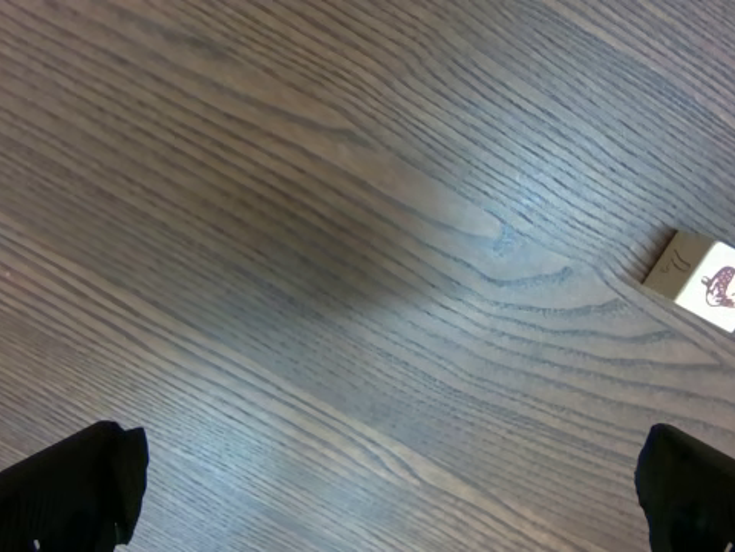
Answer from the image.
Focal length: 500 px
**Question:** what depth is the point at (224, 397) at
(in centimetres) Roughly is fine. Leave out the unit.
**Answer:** 26

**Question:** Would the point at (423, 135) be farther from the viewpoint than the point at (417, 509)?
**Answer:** no

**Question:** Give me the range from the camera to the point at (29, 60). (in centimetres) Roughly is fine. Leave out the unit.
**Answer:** 22

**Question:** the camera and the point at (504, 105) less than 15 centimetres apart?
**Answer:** no

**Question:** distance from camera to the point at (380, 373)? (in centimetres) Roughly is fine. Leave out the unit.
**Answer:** 25

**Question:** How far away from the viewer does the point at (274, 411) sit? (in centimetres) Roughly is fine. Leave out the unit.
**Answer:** 26

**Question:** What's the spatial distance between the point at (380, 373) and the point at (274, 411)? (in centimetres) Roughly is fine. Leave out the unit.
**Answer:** 6

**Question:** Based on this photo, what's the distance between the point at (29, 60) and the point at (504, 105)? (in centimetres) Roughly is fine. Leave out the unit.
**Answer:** 21

